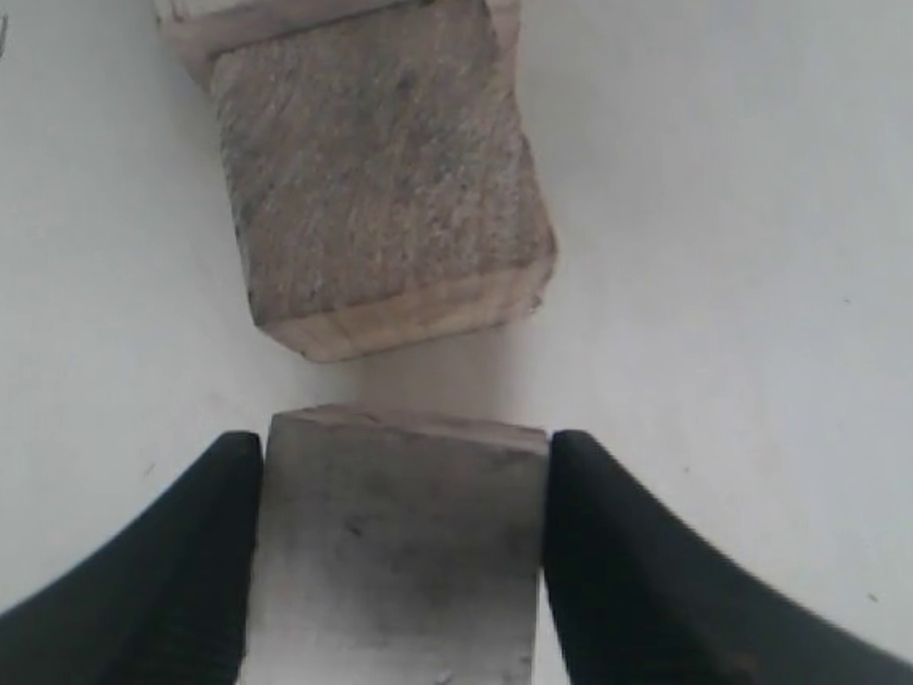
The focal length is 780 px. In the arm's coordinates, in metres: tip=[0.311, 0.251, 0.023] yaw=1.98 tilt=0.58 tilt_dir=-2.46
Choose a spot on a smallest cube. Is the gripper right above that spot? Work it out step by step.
Smallest cube: pixel (399, 566)
Where the gripper would land: (396, 480)
Gap right in the picture ≈ 0.003 m
Gap up in the picture ≈ -0.010 m
Picture right, in the arm's axes = (cos(yaw), sin(yaw)) = (cos(1.98), sin(1.98)) = (-0.398, 0.917)
Picture up, in the arm's axes = (-sin(yaw), cos(yaw)) = (-0.917, -0.398)
Move = gap right · picture right + gap up · picture up = 0.003 · (-0.398, 0.917) + (-0.010) · (-0.917, -0.398) = (0.008, 0.007) m
New position = tip + move = (0.311, 0.251) + (0.008, 0.007) = (0.319, 0.258) m
Length of the move = √(0.008² + 0.007²) = 0.011 m
Lined up (within 0.02 m)? 0.011 < 0.02, so yes
